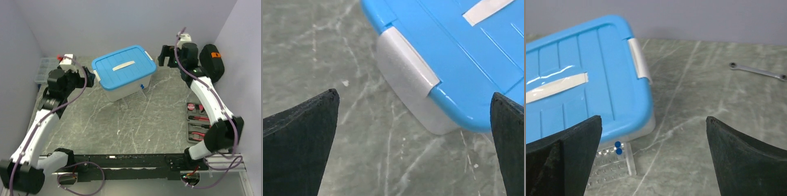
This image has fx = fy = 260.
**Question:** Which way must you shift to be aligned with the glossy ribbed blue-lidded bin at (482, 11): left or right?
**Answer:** Right.

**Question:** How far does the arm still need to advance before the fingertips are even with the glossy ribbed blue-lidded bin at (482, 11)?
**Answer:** Approx. 18.1 cm.

